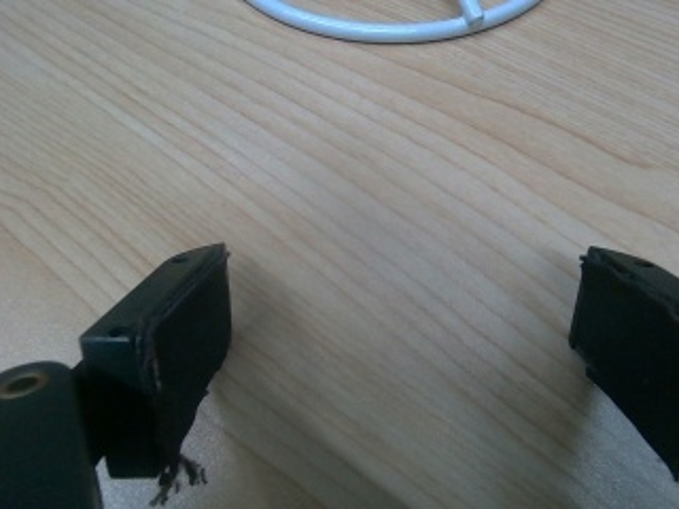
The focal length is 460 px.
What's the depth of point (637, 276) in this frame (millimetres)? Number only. 74
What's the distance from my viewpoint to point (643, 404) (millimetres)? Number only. 70
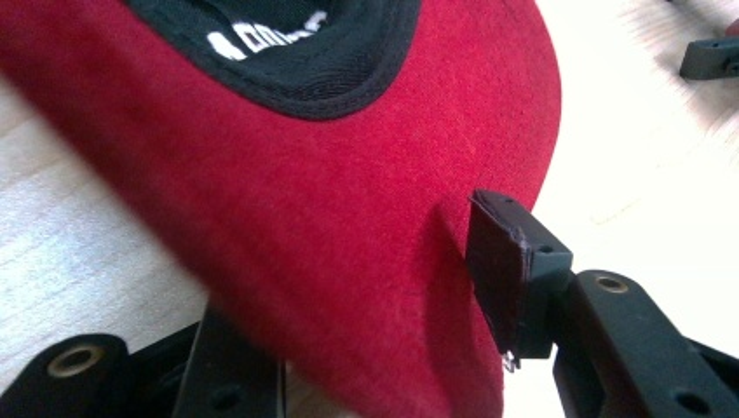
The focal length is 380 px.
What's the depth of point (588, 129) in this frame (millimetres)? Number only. 182
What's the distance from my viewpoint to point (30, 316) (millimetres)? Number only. 87
